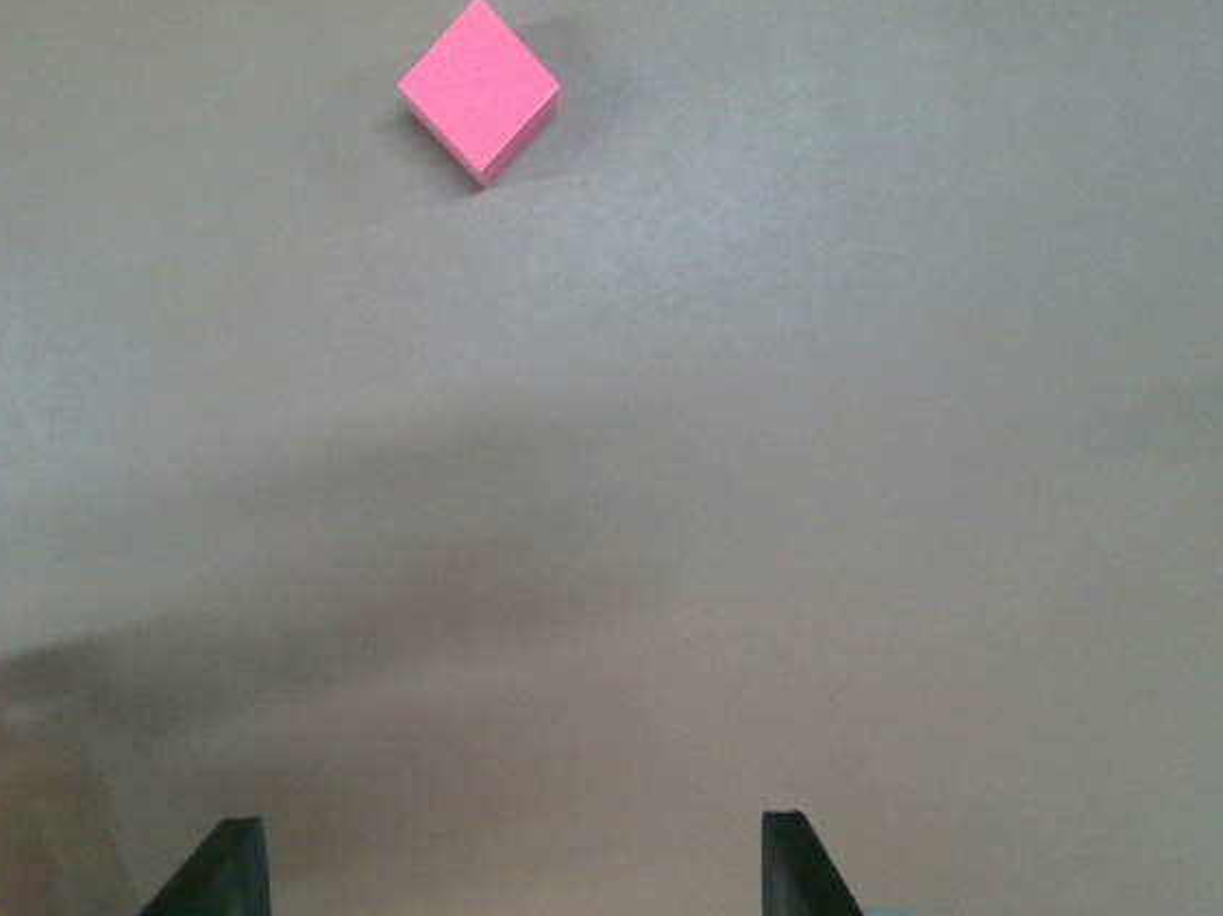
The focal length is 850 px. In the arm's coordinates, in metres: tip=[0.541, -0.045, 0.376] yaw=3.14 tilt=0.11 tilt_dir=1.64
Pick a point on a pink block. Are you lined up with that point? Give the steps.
Pink block: pixel (477, 90)
Where the gripper would land: (544, 478)
Offset right in the picture: about -0.028 m
Offset up in the picture: about 0.211 m
Picture right, in the arm's axes = (cos(yaw), sin(yaw)) = (cos(3.14), sin(3.14)) = (-1.000, 0.002)
Picture up, in the arm's axes = (-sin(yaw), cos(yaw)) = (-0.002, -1.000)
Move = offset right * picture right + offset up * picture up = -0.028 * (-1.000, 0.002) + 0.211 * (-0.002, -1.000) = (0.028, -0.211) m
Target = tip + move = (0.541, -0.045) + (0.028, -0.211) = (0.569, -0.256) m
Length of the move = sqrt(0.028^2 + (-0.211)^2) = 0.213 m
Lined up (within 0.02 m)? 0.213 >= 0.02, so no
